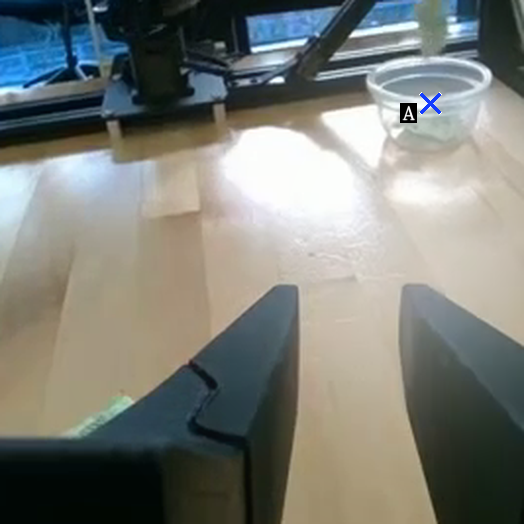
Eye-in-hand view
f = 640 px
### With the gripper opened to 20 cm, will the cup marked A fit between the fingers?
yes

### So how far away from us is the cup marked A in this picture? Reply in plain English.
In camera coordinates, the cup marked A has a depth of 48.9 cm.

